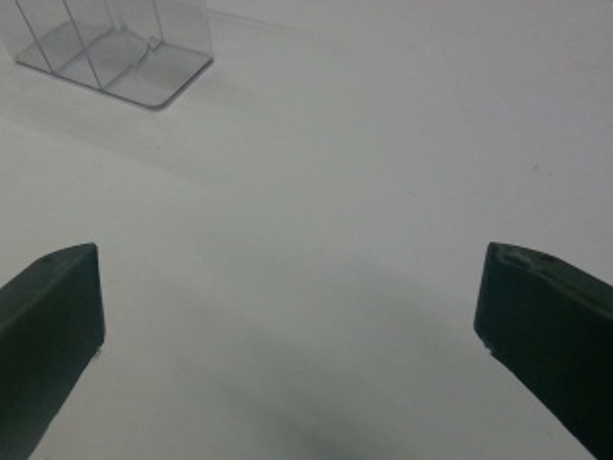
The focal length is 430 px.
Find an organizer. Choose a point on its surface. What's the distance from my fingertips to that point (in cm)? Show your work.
Where the fingertips would meet: at (282, 260), depth ≈ 11.2 cm
Organizer: at (122, 46), depth ≈ 24.5 cm
Forward = object depth - fingertip depth = 24.5 - 11.2 = 13.3 cm
Right of the fingertips ≈ -8.1 cm
Down from the fingertips ≈ -11.5 cm
Total distance = √(forward² + right² + down²) = √(13.3² + (-8.1)² + (-11.5)²) = 19.4 cm
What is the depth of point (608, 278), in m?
0.157
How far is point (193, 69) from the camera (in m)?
0.256
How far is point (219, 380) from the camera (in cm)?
14.7
